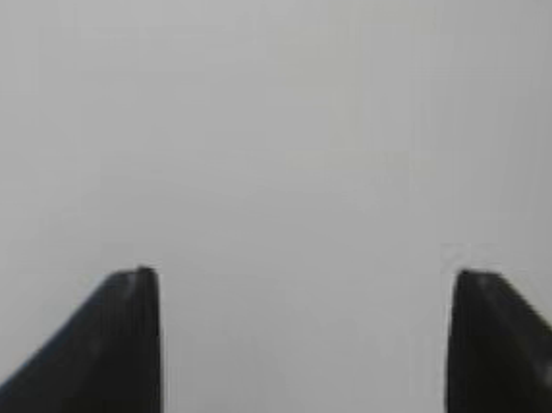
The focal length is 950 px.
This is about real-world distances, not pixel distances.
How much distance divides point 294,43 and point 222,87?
0.155 ft

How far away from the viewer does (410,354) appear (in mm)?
383

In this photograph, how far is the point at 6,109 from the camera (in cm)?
43.9

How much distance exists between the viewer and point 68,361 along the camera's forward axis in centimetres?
9.5

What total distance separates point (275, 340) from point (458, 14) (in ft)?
0.698

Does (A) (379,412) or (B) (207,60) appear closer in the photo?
(A) (379,412)

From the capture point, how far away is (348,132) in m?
0.444

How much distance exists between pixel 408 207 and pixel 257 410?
11.4 centimetres

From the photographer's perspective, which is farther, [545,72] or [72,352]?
[545,72]

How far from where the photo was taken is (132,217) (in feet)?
1.345

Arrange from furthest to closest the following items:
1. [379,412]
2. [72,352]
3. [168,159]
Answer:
[168,159], [379,412], [72,352]

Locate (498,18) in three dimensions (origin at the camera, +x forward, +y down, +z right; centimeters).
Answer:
(49.4, -9.9, 11.8)

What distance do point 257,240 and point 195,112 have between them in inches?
2.95

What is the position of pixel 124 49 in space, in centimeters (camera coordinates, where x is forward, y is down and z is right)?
(46.5, -7.8, -7.5)

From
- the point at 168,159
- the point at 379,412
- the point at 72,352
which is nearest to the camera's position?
the point at 72,352

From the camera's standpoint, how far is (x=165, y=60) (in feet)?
1.517

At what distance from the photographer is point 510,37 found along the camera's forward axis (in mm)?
487

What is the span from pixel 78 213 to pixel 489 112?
19.9cm

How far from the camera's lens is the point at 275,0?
492 millimetres

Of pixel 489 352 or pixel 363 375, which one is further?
pixel 363 375

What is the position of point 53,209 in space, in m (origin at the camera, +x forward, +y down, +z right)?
(0.410, 0.001, -0.095)

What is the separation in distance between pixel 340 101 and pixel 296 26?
0.054 m

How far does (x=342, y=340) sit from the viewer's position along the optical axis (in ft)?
1.262
